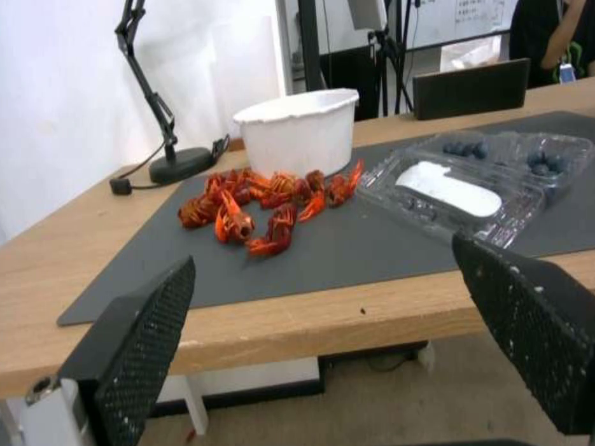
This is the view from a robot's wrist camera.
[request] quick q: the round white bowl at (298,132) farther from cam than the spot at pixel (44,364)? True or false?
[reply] True.
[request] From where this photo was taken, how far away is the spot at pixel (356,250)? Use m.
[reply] 0.334
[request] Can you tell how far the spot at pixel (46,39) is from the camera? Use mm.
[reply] 779
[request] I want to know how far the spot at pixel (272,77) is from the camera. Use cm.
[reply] 77.7
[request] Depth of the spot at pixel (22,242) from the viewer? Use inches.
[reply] 20.6
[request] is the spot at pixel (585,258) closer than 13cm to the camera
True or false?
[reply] False.
